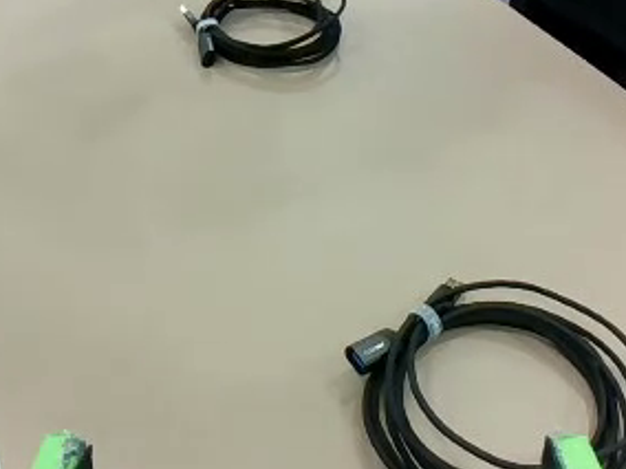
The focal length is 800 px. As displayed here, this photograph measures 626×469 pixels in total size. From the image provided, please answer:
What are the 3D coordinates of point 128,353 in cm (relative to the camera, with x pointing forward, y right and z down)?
(43.8, -10.4, 6.7)

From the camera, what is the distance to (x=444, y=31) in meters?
0.76

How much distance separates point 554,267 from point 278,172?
20.4 centimetres

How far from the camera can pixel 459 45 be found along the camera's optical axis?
0.74 meters

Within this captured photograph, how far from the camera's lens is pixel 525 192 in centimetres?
57.4

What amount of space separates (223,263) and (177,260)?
29 mm

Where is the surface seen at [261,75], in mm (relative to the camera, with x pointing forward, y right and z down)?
(669, -44, -135)

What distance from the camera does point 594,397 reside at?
0.43 meters

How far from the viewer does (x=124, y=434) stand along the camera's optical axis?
0.40m

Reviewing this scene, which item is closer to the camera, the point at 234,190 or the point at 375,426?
the point at 375,426

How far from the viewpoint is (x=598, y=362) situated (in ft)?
1.44

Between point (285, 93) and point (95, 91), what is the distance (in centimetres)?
15.7

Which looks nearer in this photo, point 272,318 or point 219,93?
point 272,318

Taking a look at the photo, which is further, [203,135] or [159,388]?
[203,135]

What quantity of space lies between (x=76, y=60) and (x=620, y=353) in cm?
50.5

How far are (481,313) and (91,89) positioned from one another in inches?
14.70

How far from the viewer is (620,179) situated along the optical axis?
59.8 centimetres

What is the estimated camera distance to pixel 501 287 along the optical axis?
1.629ft

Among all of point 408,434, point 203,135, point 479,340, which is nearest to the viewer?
point 408,434

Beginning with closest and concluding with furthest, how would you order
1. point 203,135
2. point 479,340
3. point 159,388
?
point 159,388 → point 479,340 → point 203,135

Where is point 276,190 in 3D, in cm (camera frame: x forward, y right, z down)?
(55.4, -2.5, -3.1)

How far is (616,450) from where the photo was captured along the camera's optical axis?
1.275ft

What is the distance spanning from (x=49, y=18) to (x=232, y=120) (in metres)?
0.26
